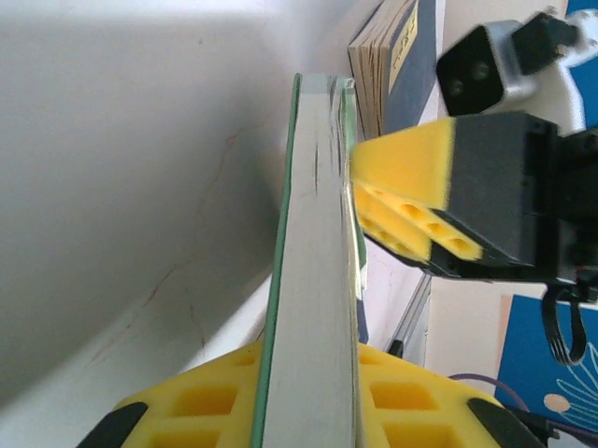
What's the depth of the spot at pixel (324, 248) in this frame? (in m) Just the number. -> 0.079
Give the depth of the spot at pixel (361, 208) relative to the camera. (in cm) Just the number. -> 16.9
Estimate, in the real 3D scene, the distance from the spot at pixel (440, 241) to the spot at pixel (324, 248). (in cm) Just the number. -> 8.8
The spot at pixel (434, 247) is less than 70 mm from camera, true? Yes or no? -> No.
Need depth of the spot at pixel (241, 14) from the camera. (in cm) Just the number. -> 13.0
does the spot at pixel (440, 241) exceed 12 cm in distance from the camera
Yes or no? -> Yes.
